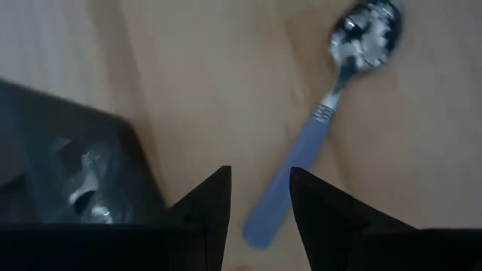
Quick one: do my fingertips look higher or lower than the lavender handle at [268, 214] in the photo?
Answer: In the photo, the fingertips appear higher than the lavender handle at [268, 214].
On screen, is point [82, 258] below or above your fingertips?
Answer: In the image, point [82, 258] is below the fingertips.
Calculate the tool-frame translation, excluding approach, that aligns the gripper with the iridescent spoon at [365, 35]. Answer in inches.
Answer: It's 2.3 inches right and 2.5 inches up in the gripper's frame.
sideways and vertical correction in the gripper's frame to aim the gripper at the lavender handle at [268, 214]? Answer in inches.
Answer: The in-plane displacement from the gripper axis to the lavender handle at [268, 214] amounts to 0.2 inches right and 1.5 inches down.
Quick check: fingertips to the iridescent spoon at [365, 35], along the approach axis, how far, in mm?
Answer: I'd say 49 millimeters.
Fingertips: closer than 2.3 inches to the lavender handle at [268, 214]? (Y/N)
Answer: Y
